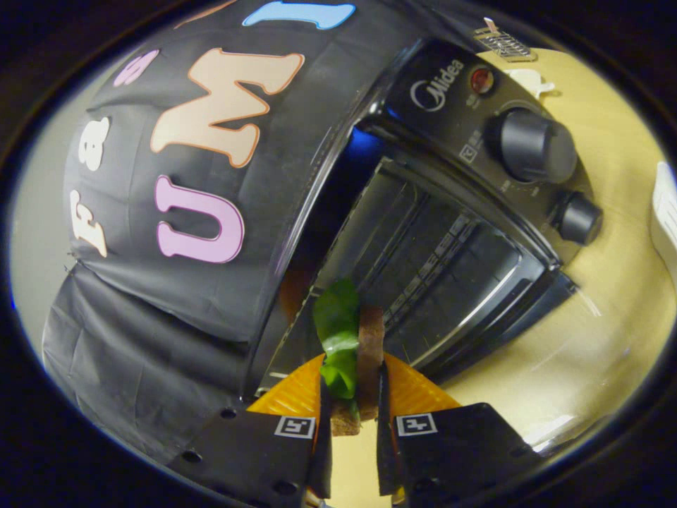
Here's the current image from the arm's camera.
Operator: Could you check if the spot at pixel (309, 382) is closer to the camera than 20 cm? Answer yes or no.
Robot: Yes
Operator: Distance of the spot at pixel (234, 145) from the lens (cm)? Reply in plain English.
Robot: From where the picture was taken, the spot at pixel (234, 145) is about 44.5 cm away.
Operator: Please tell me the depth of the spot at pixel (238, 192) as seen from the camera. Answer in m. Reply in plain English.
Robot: From where the picture was taken, the spot at pixel (238, 192) is about 0.523 m away.
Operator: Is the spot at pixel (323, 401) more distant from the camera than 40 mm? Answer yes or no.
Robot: Yes
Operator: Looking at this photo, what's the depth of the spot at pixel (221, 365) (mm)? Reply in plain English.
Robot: In this image, the depth of the spot at pixel (221, 365) is roughly 617 mm.
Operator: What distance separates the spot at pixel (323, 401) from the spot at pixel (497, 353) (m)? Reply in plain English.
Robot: The spot at pixel (497, 353) lies at a distance from the spot at pixel (323, 401) of about 0.166 m.
